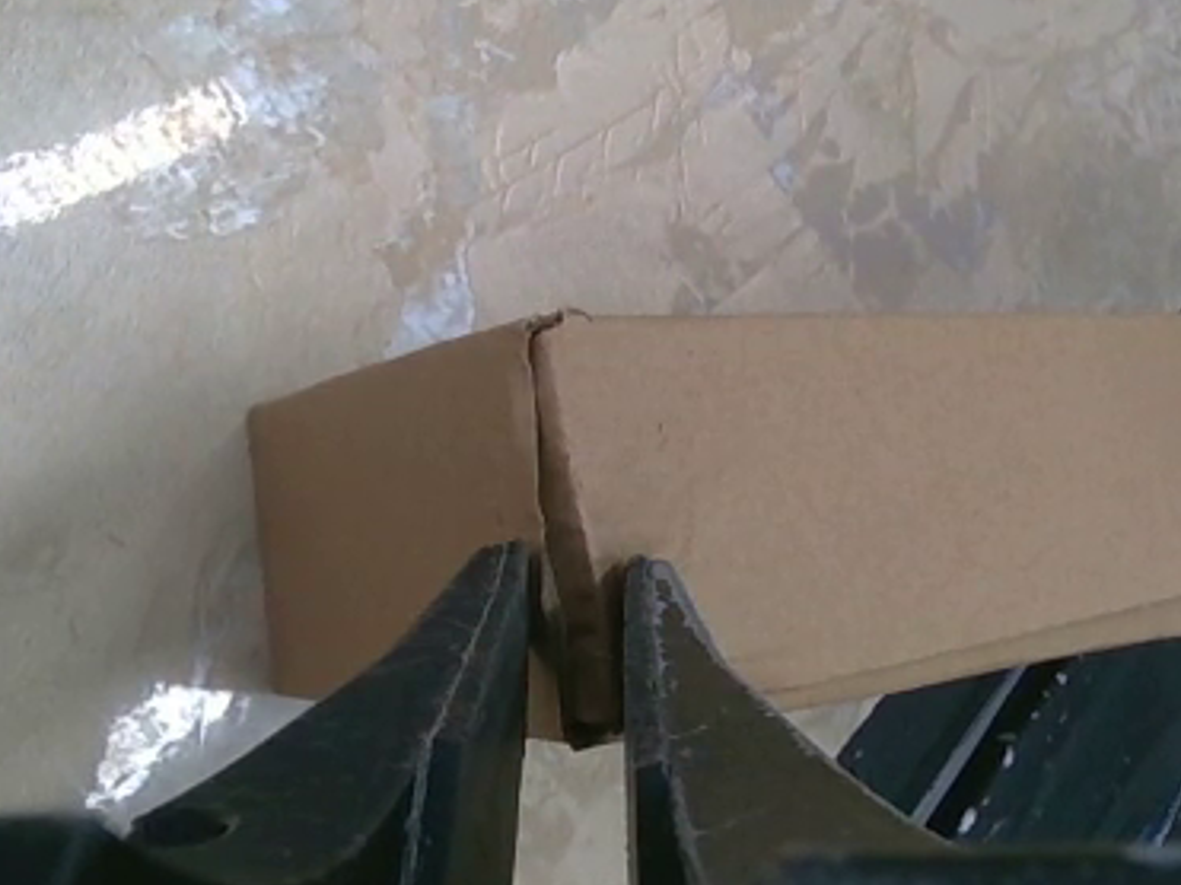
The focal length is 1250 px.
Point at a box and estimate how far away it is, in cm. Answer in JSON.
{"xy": [892, 504], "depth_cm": 17.9}
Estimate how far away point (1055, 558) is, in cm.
19.6
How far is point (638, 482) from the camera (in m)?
0.154
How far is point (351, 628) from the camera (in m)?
0.188
